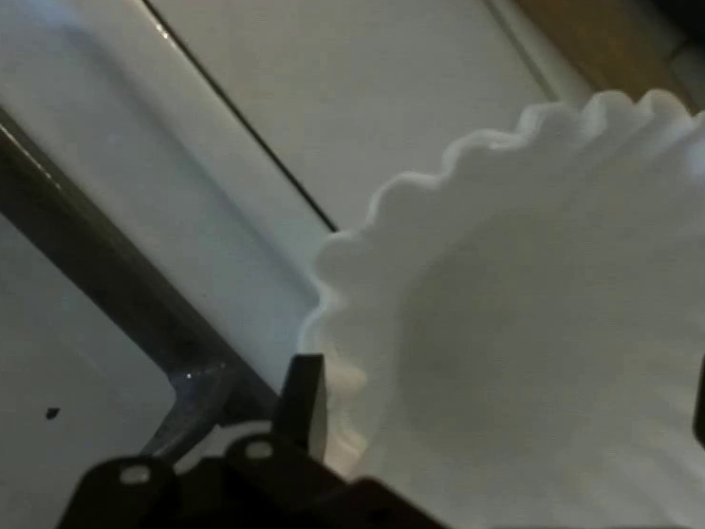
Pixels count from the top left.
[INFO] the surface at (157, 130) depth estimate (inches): 8
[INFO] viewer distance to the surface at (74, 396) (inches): 9
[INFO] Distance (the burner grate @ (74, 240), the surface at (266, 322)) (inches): 2
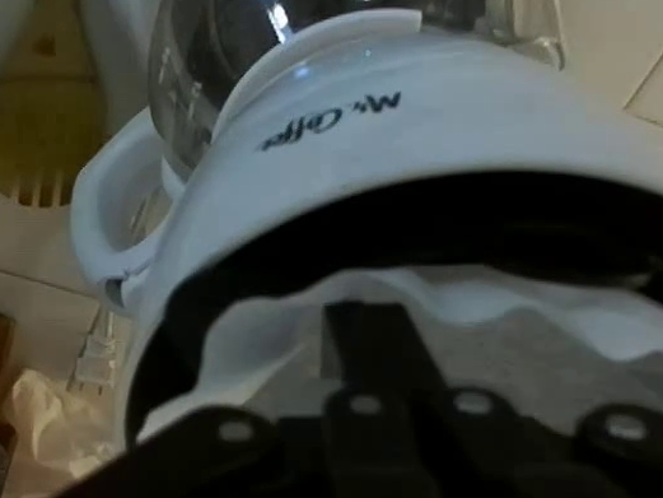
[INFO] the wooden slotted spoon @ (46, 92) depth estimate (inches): 19
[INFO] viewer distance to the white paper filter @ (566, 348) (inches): 6
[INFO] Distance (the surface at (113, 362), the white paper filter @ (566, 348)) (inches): 19
